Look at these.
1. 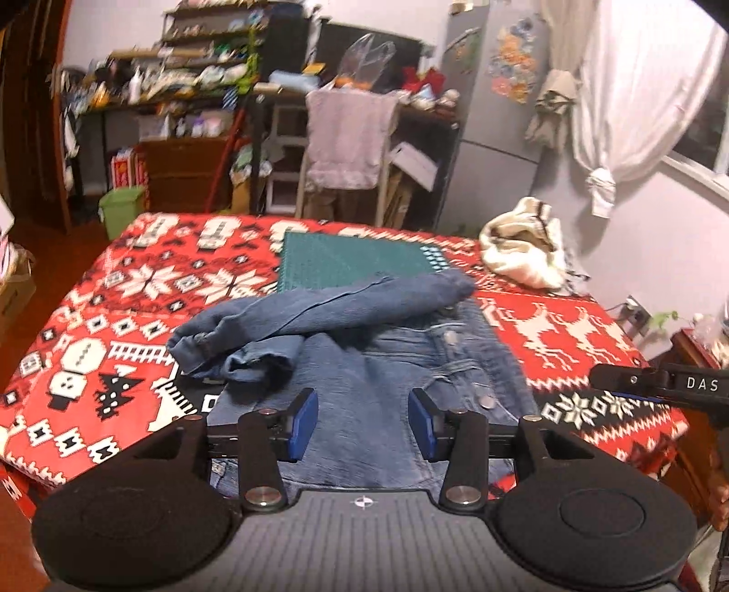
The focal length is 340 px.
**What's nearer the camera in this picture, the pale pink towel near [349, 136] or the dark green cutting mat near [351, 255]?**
the dark green cutting mat

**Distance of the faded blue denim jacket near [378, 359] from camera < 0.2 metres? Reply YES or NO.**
NO

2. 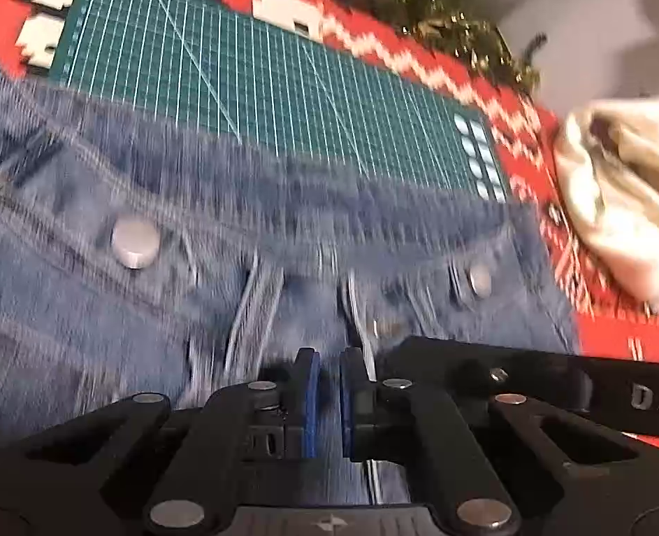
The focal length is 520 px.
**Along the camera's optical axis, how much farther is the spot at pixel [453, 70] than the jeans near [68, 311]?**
0.240 metres

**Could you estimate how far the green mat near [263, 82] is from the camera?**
0.253 metres

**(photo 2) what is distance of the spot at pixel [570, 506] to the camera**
0.059 metres

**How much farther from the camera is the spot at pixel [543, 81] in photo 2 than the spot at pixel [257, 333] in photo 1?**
1.224 metres

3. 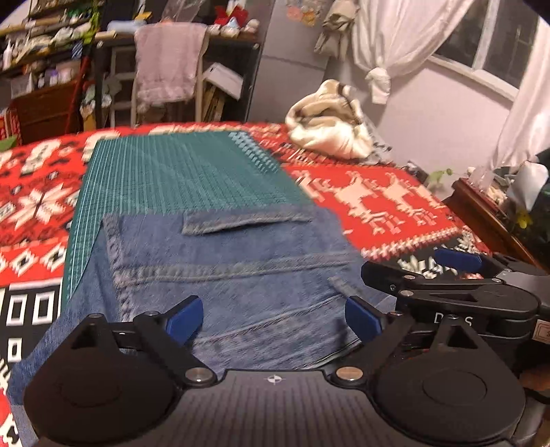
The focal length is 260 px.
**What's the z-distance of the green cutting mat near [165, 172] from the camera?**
0.316 metres

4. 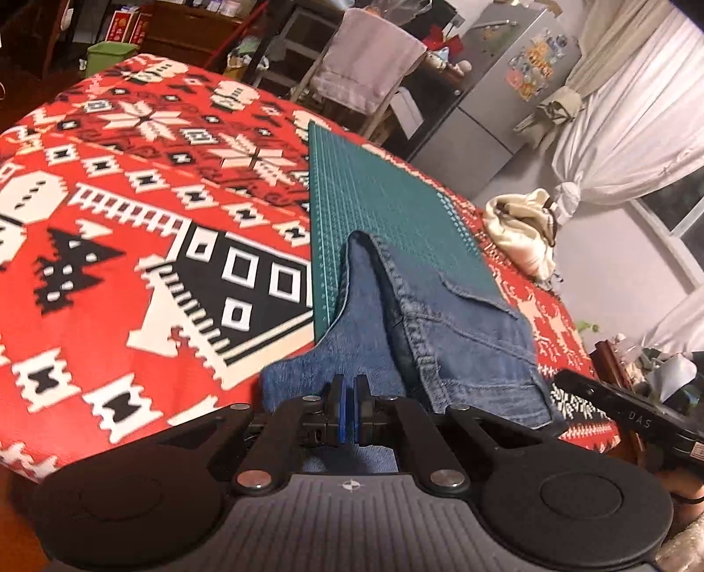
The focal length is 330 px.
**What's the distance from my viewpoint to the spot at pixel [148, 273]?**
0.163 metres

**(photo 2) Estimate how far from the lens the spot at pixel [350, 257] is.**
0.222 metres

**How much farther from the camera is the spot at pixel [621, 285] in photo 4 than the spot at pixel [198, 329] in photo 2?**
0.877 metres

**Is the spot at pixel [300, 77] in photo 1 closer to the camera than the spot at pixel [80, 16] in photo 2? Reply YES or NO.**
NO

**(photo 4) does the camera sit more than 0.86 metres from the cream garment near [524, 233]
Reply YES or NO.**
NO

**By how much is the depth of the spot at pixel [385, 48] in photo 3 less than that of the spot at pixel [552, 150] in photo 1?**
0.366 metres

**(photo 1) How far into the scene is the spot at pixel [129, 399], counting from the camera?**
0.263 metres

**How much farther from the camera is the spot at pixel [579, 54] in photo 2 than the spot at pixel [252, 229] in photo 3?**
1.174 metres

